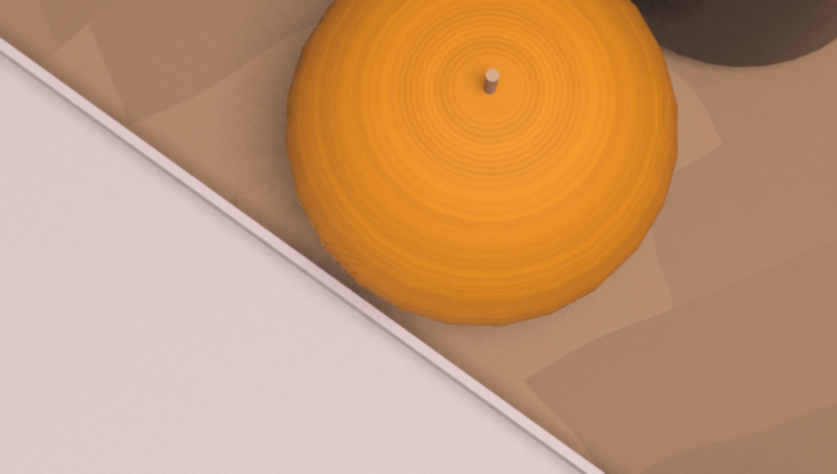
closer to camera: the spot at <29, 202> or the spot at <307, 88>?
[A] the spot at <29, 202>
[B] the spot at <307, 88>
[B] the spot at <307, 88>
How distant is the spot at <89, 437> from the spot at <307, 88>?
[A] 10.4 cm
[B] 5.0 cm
[A] 10.4 cm
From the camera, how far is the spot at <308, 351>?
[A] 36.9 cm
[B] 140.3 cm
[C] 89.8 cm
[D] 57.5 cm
[A] 36.9 cm
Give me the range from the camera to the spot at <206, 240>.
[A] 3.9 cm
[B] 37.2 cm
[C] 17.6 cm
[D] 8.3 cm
[B] 37.2 cm
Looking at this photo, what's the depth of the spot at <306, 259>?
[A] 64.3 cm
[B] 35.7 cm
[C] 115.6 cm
[B] 35.7 cm
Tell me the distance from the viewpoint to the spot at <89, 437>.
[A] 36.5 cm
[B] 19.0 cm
[A] 36.5 cm
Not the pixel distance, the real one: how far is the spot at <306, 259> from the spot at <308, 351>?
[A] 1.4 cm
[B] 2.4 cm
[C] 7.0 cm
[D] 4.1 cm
[B] 2.4 cm
